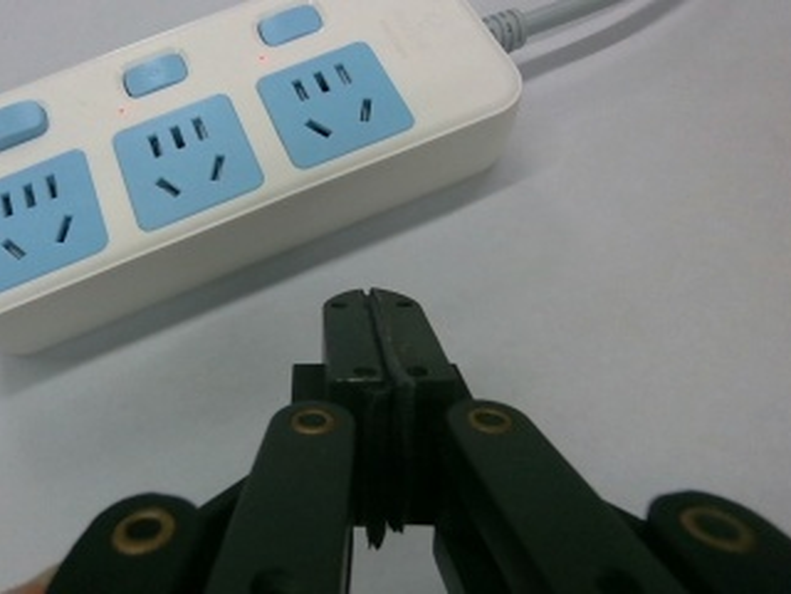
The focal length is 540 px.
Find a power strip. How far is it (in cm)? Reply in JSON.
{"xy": [201, 149], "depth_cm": 14.2}
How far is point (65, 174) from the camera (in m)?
0.14
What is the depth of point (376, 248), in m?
0.16
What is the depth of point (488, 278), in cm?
15.5
